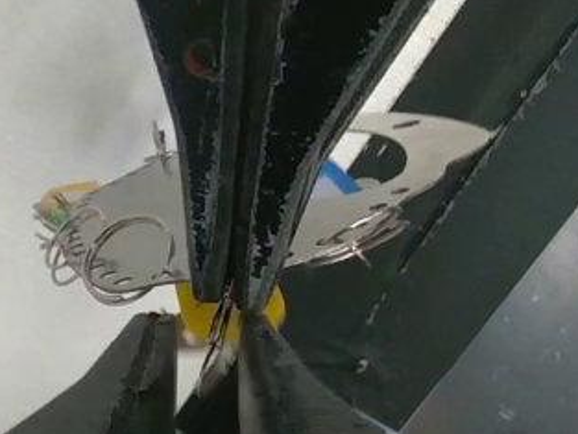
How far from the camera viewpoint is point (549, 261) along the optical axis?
49.3 cm

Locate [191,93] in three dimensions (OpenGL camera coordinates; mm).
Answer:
(-13, 16, -105)

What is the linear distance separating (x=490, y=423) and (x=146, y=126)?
0.939 feet

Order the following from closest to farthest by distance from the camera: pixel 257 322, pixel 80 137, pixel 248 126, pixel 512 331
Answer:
pixel 248 126 → pixel 257 322 → pixel 80 137 → pixel 512 331

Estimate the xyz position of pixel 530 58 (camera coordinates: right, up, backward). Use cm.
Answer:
(13.1, 8.7, -45.5)

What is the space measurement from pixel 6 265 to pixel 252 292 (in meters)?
0.347

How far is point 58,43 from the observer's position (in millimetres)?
415

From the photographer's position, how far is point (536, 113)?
0.464 metres

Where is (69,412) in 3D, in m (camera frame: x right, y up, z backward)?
(-0.026, -0.023, -0.092)

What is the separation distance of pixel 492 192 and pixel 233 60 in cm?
39.4

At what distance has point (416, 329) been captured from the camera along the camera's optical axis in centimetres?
49.3

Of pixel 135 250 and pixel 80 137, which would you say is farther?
pixel 80 137

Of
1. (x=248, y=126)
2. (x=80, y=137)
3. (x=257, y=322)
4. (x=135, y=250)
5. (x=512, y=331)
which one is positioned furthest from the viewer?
(x=512, y=331)

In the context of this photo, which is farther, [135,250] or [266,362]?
[135,250]

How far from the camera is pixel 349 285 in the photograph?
0.479 metres

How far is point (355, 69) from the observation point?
9.8 centimetres

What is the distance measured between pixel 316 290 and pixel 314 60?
38.5 centimetres

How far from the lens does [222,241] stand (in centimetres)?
12.6

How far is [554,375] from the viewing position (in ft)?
1.694

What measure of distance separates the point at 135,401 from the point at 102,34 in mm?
351

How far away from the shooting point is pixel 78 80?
1.383ft

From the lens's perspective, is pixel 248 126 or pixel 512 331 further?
pixel 512 331

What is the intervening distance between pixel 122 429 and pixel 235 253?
4.6 centimetres
